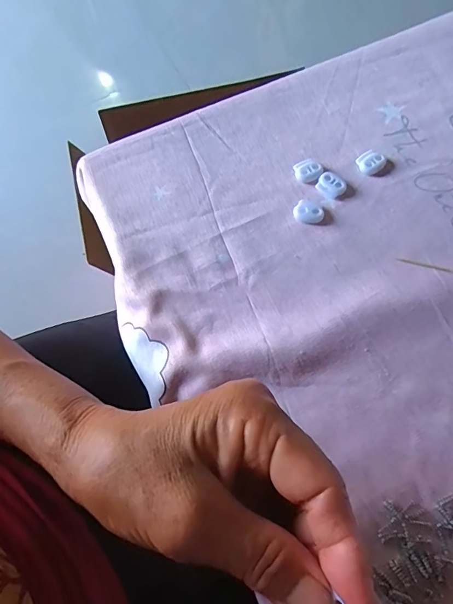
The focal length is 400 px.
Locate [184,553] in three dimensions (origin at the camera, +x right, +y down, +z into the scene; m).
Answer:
(-0.015, 0.090, 0.143)

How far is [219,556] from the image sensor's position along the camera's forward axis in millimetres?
143

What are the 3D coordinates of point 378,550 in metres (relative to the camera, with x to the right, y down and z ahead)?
(0.084, 0.138, 0.223)

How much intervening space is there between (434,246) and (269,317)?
0.437 ft

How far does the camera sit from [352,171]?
319 mm

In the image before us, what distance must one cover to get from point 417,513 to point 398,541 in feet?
0.061

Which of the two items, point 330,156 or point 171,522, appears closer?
point 171,522

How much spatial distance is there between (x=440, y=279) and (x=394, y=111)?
159 mm

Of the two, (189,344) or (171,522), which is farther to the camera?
(189,344)

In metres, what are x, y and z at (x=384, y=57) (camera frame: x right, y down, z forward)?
(0.143, -0.221, 0.365)

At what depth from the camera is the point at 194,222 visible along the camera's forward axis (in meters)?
0.306

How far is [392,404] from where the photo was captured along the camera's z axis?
0.252 m

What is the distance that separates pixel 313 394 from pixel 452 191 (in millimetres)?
194

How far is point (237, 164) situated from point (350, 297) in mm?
142

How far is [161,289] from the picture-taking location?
0.286 m

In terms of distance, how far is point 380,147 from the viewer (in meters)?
0.328

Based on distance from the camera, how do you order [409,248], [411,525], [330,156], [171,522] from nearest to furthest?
[171,522] < [411,525] < [409,248] < [330,156]

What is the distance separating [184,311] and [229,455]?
13.7cm

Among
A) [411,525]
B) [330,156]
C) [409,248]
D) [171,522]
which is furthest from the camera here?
[330,156]

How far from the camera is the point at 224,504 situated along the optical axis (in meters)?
0.149

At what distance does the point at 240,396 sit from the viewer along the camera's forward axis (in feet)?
0.532

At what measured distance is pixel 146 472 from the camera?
0.491 ft

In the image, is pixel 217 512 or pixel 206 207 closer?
pixel 217 512
